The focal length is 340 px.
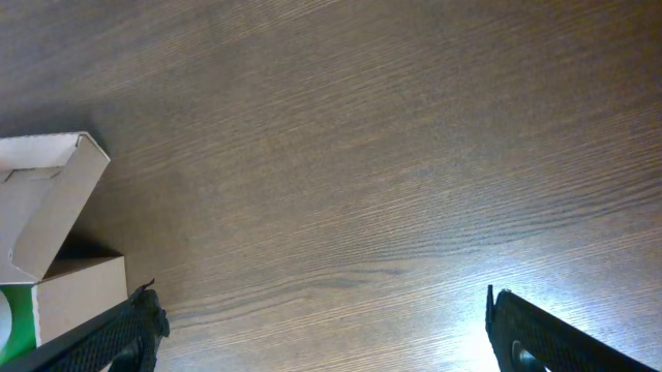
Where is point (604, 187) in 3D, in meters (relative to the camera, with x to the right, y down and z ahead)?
(0.256, 0.003, 0.307)

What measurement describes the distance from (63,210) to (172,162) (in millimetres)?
104

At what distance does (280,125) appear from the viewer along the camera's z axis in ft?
1.123

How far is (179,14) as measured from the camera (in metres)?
0.351

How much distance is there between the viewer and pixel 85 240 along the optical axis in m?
0.374

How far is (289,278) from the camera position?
0.347 meters

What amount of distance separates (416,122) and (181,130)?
243 millimetres

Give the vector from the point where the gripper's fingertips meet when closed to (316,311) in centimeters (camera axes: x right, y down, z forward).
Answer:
(-1.2, 9.6, 25.0)

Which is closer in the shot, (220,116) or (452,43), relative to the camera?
(452,43)

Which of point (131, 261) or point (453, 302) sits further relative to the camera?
point (131, 261)

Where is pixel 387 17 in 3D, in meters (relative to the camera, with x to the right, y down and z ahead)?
(0.058, -0.164, 0.326)

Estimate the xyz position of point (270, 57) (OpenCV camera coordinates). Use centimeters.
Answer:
(-5.9, -13.0, 34.1)

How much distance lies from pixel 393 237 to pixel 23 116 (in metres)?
0.434

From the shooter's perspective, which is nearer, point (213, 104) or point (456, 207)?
point (456, 207)

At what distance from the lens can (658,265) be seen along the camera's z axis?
0.998 ft

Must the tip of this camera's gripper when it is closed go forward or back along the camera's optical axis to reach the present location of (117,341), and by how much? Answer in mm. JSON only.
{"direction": "back", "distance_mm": 21}

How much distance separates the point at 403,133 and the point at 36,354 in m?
0.307

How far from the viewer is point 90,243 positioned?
0.373 m

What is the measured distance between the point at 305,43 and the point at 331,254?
0.703ft

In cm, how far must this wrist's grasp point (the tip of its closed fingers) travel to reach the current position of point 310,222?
24.8

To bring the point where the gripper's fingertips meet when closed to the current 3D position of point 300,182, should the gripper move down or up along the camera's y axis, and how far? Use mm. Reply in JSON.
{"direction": "up", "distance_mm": 37}

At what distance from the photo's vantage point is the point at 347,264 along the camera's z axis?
13.34 inches

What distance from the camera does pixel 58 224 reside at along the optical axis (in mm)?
298

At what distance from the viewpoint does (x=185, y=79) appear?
35.3cm

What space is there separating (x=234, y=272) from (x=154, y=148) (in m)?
0.159
